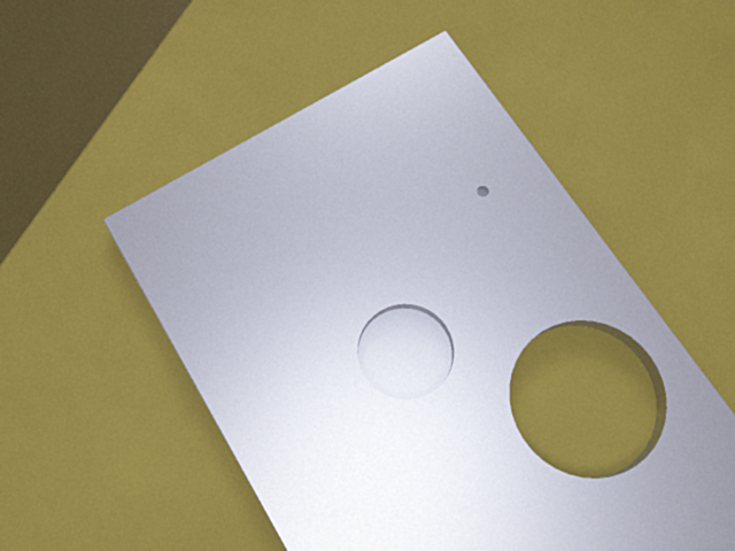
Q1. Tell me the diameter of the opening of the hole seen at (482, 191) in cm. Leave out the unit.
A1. 0.4

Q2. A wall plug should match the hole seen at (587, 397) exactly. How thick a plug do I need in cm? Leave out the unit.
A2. 5.3

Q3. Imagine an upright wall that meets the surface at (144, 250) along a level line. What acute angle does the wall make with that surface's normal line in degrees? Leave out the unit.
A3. 0

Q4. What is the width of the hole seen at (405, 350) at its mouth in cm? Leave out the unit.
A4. 3.3

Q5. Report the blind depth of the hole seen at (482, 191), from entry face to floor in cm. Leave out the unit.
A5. 0.3

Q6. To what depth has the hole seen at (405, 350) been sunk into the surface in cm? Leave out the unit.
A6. 0.7

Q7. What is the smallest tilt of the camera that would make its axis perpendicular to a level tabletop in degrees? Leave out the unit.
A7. 16

